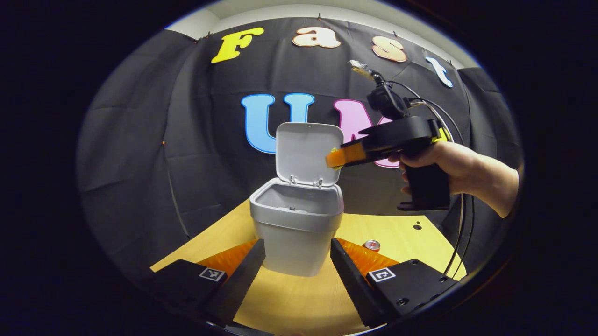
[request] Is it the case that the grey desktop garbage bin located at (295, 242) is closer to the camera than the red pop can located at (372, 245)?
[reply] Yes.
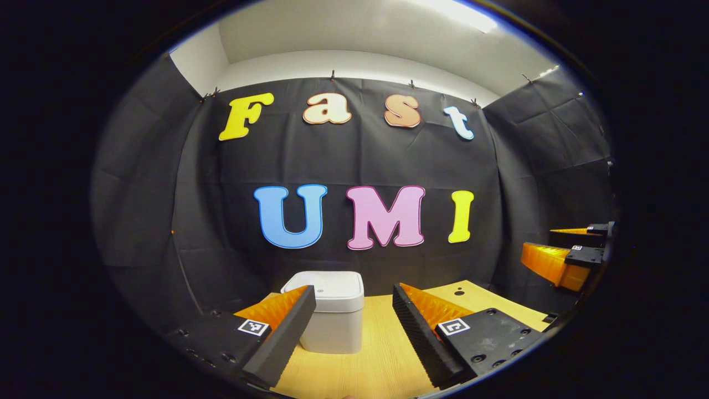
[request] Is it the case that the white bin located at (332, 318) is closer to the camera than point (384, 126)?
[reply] Yes.
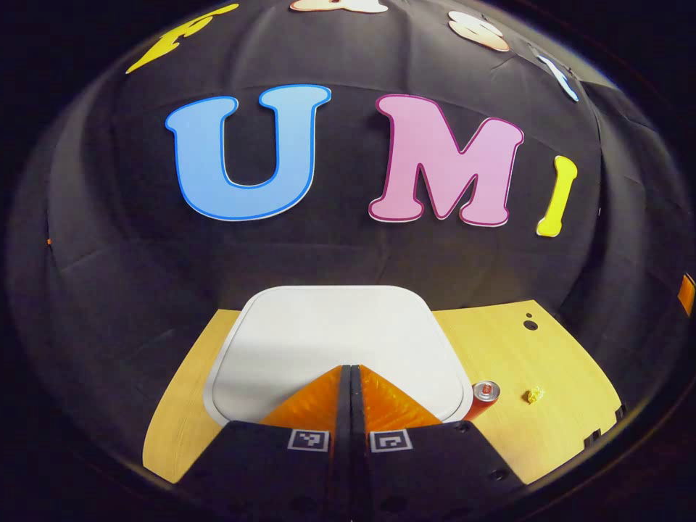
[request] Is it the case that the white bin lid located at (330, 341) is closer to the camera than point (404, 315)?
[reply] Yes.
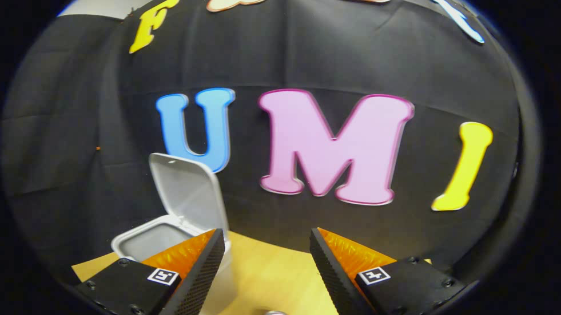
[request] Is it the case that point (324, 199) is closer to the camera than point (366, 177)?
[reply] No.
